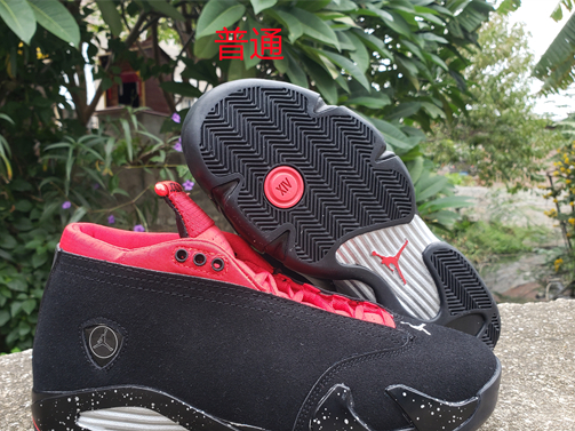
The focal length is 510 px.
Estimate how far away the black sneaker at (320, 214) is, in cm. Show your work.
Opposite edges: (181, 132), (497, 309)
Real span parallel to the image plane ~ 27.7 cm
Apparent span = sqrt((497 - 181)**2 + (309 - 132)**2) = 362 px
Depth = focal length * real span / apparent span = 510 * 27.7 / 362 = 39.0 cm
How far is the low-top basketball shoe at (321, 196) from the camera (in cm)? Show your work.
Opposite edges: (182, 124), (500, 319)
Real span parallel to the image plane ~ 28.6 cm
Apparent span = sqrt((500 - 182)**2 + (319 - 124)**2) = 373 px
Depth = focal length * real span / apparent span = 510 * 28.6 / 373 = 39.1 cm
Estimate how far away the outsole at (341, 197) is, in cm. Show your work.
Opposite edges: (181, 129), (498, 311)
Real span parallel to the image plane ~ 28.0 cm
Apparent span = sqrt((498 - 181)**2 + (311 - 129)**2) = 366 px
Depth = focal length * real span / apparent span = 510 * 28.0 / 366 = 39.0 cm
